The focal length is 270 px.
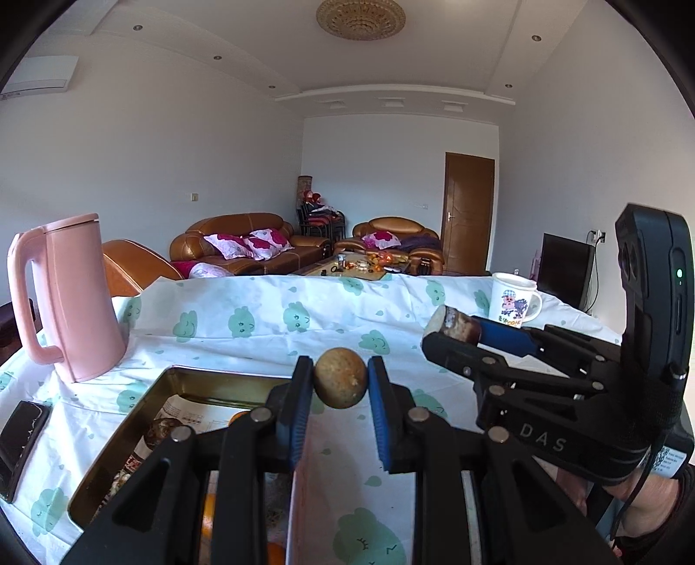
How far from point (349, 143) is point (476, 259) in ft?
9.903

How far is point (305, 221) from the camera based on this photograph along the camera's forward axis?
4236mm

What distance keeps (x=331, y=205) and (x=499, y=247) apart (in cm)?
298.3

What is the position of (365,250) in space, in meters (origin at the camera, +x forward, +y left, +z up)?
(3.503, -0.338, 0.631)

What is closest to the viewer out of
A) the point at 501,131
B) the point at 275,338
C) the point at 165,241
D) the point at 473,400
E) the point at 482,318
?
the point at 482,318

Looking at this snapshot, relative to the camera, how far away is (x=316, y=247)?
11.526 ft

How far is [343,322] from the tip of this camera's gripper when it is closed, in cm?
32.0

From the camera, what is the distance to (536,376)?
92 mm

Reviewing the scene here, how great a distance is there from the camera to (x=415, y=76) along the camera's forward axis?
2.549 m

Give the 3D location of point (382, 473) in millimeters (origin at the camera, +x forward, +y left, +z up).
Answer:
(181, -35, -143)

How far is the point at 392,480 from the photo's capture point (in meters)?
0.174

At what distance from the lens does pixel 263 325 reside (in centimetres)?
41.6

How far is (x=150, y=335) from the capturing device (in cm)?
34.2

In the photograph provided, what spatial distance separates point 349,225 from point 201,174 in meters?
2.718

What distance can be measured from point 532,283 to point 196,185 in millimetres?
3091

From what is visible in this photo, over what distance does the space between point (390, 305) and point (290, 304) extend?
179mm

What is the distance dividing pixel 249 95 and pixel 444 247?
3906 mm

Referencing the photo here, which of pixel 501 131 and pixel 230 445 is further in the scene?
pixel 501 131

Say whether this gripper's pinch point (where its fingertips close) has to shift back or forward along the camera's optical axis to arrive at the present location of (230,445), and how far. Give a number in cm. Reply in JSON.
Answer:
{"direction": "back", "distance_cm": 6.9}

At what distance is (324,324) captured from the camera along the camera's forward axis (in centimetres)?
43.7

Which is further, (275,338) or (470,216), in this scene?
(470,216)

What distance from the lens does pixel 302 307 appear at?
0.447 metres

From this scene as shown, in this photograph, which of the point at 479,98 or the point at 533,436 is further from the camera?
the point at 479,98

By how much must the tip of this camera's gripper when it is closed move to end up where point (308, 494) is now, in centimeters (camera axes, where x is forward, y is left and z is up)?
(2.9, 2.4, -11.4)

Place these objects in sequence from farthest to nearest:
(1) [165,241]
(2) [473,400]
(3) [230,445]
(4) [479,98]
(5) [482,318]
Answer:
(4) [479,98] → (1) [165,241] → (2) [473,400] → (5) [482,318] → (3) [230,445]

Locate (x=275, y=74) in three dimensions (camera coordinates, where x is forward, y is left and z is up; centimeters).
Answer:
(254.3, 86.3, 297.9)

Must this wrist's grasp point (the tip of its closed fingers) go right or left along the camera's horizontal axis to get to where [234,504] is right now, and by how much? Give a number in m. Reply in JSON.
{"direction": "left", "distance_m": 0.023}
